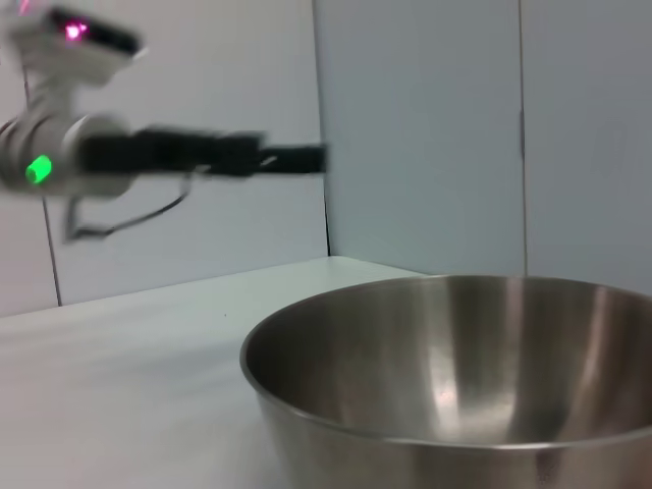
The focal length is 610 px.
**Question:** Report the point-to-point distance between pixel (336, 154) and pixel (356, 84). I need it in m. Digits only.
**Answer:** 0.114

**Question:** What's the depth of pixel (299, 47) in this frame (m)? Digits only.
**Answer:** 0.925

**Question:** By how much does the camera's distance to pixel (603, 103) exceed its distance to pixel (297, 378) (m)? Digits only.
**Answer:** 0.227

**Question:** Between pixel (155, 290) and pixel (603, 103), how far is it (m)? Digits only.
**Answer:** 0.593

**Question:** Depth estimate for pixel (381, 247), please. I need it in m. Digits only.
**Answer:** 0.887

